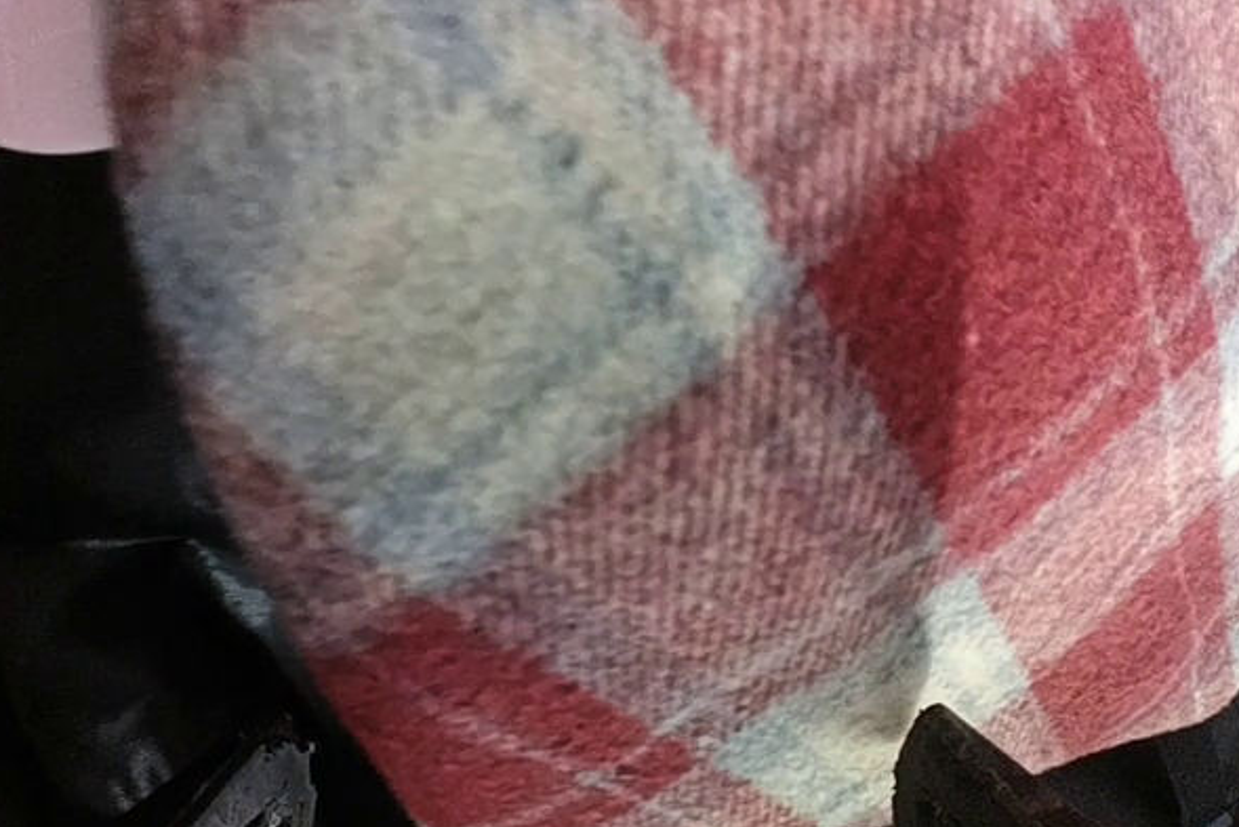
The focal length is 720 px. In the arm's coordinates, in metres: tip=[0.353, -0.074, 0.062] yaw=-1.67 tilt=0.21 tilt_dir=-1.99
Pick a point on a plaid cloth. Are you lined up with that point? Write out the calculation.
Plaid cloth: pixel (728, 320)
Going straight down, the gripper lands at: (605, 760)
Error right in the image ≈ 0.010 m
Error up in the image ≈ 0.067 m
Image right, in the arm's axes = (cos(yaw), sin(yaw)) = (cos(-1.67), sin(-1.67)) = (-0.099, -0.995)
Image up, in the arm's axes = (-sin(yaw), cos(yaw)) = (0.995, -0.099)
Move = error right × image right + error up × image up = 0.010 × (-0.099, -0.995) + 0.067 × (0.995, -0.099) = (0.066, -0.017) m
New position = tip + move = (0.353, -0.074) + (0.066, -0.017) = (0.419, -0.091) m
Distance to move = √(0.066² + (-0.017)²) = 0.068 m
Lined up (within 0.02 m)? 0.068 ≥ 0.02, so no
